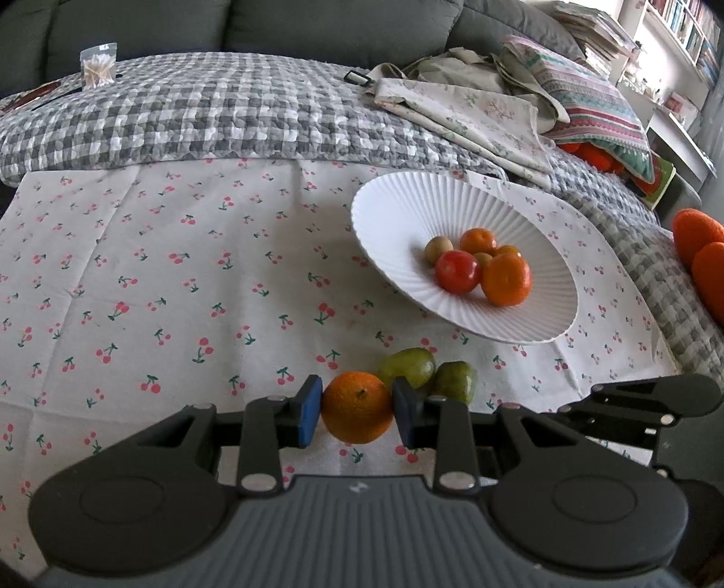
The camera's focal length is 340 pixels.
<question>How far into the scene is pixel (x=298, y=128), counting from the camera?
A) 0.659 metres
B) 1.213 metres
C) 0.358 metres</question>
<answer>C</answer>
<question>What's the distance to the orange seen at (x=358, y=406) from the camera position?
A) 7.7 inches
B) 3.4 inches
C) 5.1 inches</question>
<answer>C</answer>
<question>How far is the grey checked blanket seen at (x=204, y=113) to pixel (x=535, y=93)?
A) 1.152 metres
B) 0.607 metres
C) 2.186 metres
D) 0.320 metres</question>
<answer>B</answer>
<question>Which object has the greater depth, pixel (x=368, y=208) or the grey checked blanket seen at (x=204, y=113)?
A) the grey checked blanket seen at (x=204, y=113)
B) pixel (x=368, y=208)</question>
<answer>A</answer>
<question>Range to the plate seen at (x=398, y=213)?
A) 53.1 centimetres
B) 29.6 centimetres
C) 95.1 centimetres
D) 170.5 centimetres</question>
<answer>B</answer>
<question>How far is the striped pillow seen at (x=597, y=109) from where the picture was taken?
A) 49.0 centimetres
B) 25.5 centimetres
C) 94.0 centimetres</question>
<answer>A</answer>
